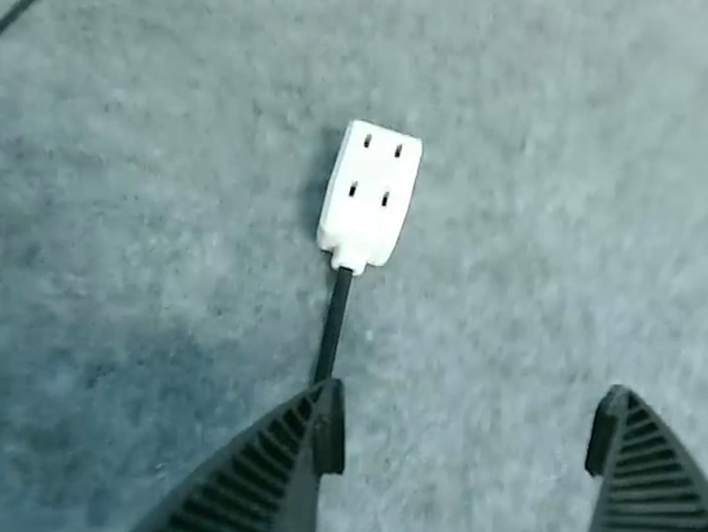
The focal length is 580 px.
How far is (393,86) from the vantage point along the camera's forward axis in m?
0.241

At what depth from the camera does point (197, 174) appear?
20.9cm

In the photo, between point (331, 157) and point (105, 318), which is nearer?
point (105, 318)

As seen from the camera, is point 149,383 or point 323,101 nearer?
point 149,383

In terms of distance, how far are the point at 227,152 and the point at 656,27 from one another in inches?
9.14

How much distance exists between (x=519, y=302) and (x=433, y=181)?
5.7 centimetres

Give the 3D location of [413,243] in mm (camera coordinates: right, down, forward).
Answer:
(22, -8, 212)

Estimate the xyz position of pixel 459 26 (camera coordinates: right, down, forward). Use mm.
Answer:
(48, -108, 265)

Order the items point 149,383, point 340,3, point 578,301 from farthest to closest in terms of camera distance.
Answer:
point 340,3 → point 578,301 → point 149,383

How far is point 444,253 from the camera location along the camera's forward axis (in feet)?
0.698

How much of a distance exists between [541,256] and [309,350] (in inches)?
3.77

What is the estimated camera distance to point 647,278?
0.223 meters

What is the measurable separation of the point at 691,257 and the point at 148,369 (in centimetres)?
21.0

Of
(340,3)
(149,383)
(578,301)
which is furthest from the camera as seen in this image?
(340,3)

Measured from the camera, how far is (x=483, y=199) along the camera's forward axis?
22.6 cm

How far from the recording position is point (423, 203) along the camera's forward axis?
0.220 m

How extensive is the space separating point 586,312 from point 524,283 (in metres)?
0.026

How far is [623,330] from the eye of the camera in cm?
21.1

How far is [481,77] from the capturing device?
0.254 meters

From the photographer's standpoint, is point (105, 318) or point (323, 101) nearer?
point (105, 318)

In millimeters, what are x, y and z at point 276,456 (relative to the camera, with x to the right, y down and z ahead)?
(-13, 33, 101)

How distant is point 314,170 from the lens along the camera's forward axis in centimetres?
21.8

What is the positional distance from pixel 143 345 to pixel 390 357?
0.255ft
